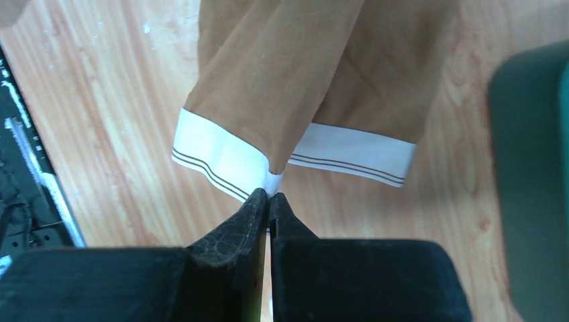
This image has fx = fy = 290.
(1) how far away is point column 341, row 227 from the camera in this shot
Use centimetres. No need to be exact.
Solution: About 25 cm.
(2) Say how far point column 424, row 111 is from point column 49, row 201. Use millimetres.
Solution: About 358 mm.
